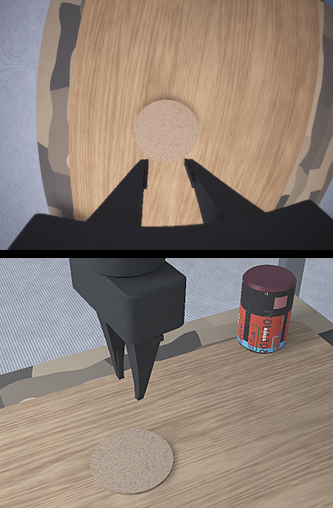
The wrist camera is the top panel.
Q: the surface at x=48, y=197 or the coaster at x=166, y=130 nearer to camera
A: the coaster at x=166, y=130
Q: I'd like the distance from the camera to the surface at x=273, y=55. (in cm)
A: 23.4 cm
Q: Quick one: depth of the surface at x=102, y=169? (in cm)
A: 27.7 cm
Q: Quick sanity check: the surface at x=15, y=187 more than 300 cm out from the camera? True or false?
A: false
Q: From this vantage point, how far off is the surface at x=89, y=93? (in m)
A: 0.246 m
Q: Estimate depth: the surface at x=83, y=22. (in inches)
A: 8.6 in
